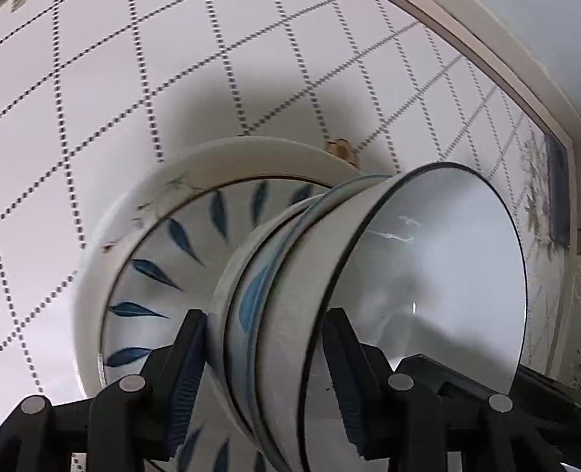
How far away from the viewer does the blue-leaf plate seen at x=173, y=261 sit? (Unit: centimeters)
Roughly 15.3 cm.
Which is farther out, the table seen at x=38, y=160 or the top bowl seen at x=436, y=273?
The table.
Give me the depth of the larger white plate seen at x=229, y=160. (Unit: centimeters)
Roughly 16.3 cm.
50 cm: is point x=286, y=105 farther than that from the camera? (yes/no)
No.
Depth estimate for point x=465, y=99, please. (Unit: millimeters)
Roughly 302 mm.
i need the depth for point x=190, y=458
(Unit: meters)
Roughly 0.148 m.
